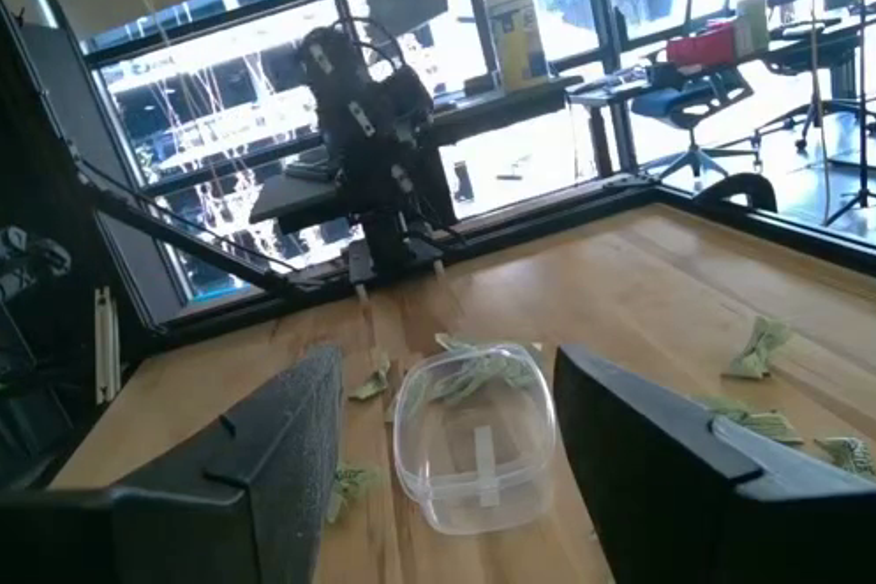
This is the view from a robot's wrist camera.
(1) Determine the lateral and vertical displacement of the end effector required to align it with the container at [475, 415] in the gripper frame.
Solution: The sideways and vertical offset from the gripper's axis to the container at [475, 415] is 4.6 cm to the right and 19.5 cm down.
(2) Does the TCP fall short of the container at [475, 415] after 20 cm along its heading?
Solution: yes
